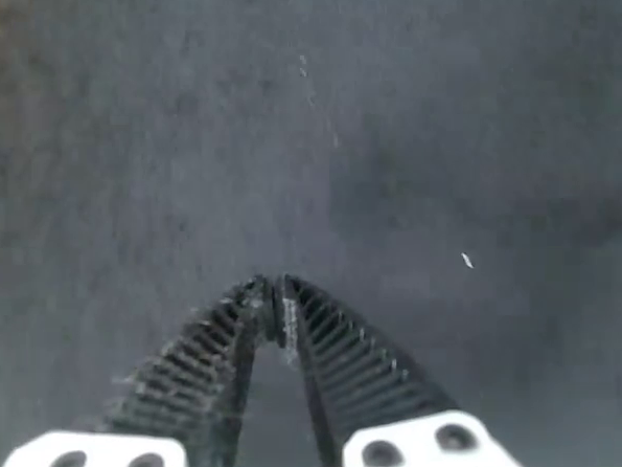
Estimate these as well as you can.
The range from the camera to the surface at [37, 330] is 15.5cm.
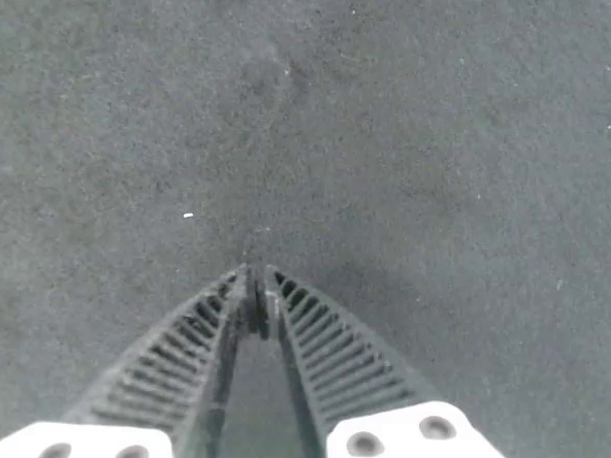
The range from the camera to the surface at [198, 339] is 10.2cm.
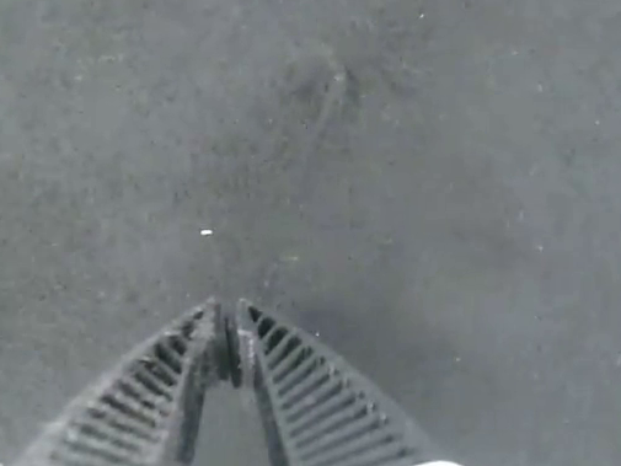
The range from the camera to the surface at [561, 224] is 16.7cm.
